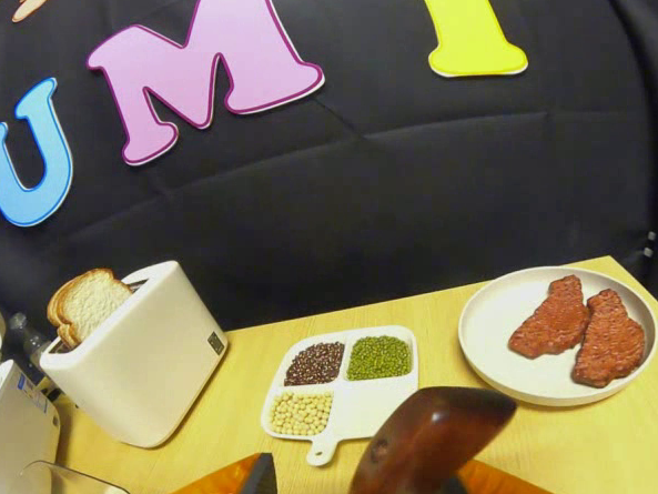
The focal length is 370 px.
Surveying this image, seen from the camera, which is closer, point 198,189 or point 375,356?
point 375,356

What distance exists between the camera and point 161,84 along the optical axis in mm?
475

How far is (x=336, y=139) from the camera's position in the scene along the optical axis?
49.8cm

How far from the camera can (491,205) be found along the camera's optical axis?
0.514 meters

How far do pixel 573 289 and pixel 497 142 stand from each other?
28.1cm

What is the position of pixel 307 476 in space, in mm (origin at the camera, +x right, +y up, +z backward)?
(-20, -211, -235)

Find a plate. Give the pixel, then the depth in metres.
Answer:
[494, 336], 0.313 metres

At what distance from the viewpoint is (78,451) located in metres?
0.339

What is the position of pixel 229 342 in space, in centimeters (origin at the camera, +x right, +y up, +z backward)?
(-14.9, -15.6, -49.5)

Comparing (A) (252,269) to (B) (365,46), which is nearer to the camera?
(B) (365,46)

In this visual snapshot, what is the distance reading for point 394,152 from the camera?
0.498 metres

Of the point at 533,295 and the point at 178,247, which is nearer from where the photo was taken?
the point at 533,295

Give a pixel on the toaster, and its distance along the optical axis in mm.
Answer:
(138, 358), 328 mm

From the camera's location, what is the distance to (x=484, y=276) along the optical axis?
56.0cm

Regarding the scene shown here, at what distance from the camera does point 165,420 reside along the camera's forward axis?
330 mm

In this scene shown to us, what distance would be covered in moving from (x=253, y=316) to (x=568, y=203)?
59.7 cm

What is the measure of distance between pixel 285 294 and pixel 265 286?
0.123 feet

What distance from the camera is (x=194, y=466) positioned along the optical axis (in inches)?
10.86

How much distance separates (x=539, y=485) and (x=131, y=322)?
0.415 m

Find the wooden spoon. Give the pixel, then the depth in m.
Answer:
(408,459), 0.068 m
